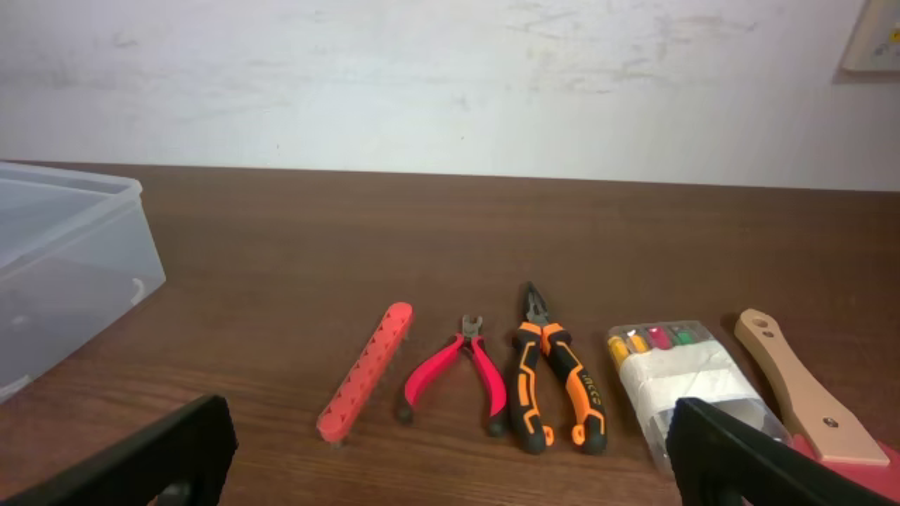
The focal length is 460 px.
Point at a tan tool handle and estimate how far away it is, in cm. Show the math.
Location: (817, 416)
Edge pixels: (738, 322), (855, 463)
Size in pixels = √((855 − 738)² + (463 − 322)²) = 183 px
Physical size ≈ 11.6 cm
Depth = focal length × physical size / size in pixels = 460 × 11.6 / 183 = 29.2 cm
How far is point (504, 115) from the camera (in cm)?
58.8
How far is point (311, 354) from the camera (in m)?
0.348
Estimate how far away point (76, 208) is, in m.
0.414
